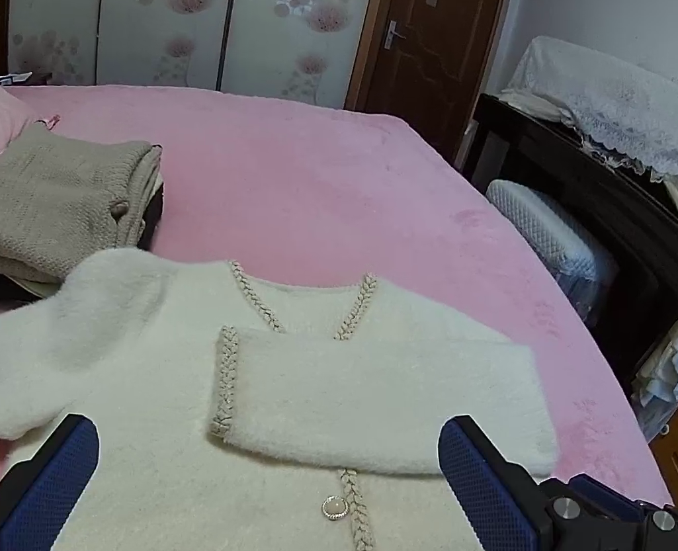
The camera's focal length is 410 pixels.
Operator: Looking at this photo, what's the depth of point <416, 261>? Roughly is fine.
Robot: 62 cm.
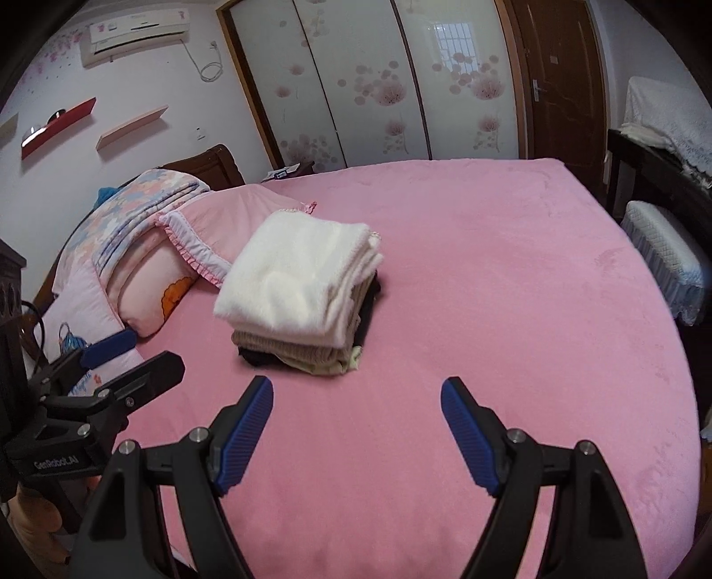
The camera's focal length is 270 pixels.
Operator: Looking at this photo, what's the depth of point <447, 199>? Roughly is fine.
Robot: 82 cm.
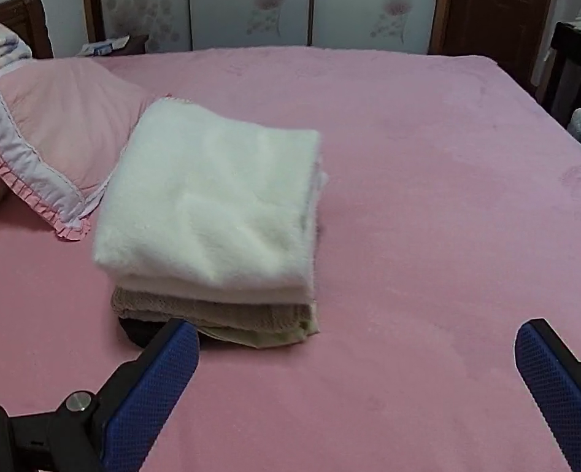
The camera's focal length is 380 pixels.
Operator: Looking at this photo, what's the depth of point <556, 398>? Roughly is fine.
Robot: 8 cm.
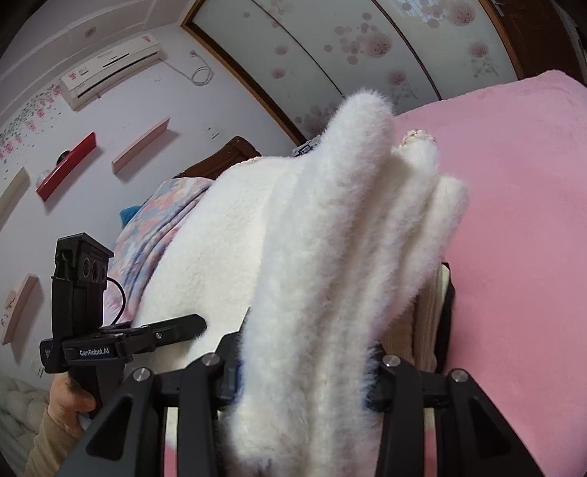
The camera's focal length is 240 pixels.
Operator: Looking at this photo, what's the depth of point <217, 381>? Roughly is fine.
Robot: 7 cm.
